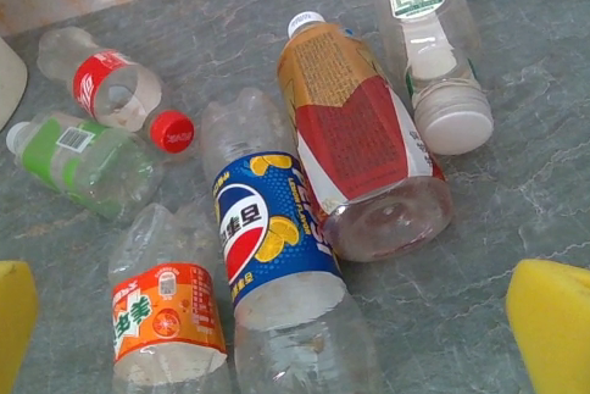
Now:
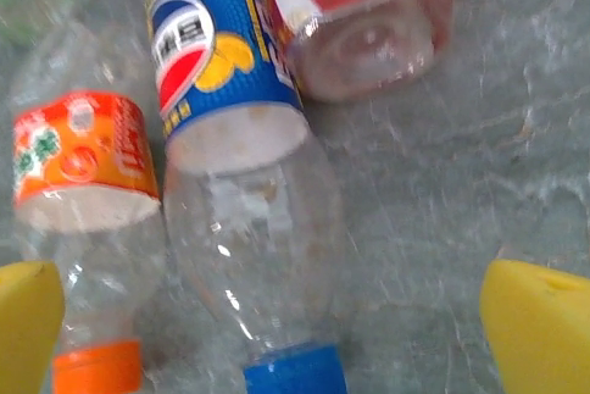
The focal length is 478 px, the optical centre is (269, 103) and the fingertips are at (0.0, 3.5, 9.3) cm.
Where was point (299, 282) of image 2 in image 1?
out of view
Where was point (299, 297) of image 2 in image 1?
out of view
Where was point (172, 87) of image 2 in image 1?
[239, 260]
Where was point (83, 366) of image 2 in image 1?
out of view
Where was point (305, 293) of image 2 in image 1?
out of view
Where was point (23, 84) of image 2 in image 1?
[119, 257]
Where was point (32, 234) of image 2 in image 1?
[130, 387]
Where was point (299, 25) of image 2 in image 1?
[331, 209]
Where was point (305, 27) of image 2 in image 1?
[336, 209]
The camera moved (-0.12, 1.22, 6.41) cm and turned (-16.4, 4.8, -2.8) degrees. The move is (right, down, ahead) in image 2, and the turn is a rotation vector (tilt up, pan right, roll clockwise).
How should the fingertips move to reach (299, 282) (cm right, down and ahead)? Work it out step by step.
In image 1: out of view, so can't triangulate
Depth by eye ≈ 16.1 cm
Right of the camera = (x - centre x) * depth / focal length = (299 - 269) * 16.1 / 478 = 1.0 cm
Down from the camera = (y - centre y) * depth / focal length = (282 - 103) * 16.1 / 478 = 6.0 cm
Offset = (right, down, depth) - fingertips = (1.0, 6.0, 16.1) - (0.0, 3.5, 9.3) = (1.0, 2.5, 6.8) cm
Would the fingertips close on that exact spot? no
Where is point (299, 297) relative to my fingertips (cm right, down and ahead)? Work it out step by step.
In image 1: out of view, so can't triangulate
Depth by eye ≈ 16.0 cm
Right of the camera = (x - centre x) * depth / focal length = (299 - 269) * 16.0 / 478 = 1.0 cm
Down from the camera = (y - centre y) * depth / focal length = (297 - 103) * 16.0 / 478 = 6.5 cm
Offset = (right, down, depth) - fingertips = (1.0, 6.5, 16.0) - (0.0, 3.5, 9.3) = (1.0, 3.0, 6.7) cm
Would the fingertips close on that exact spot? no
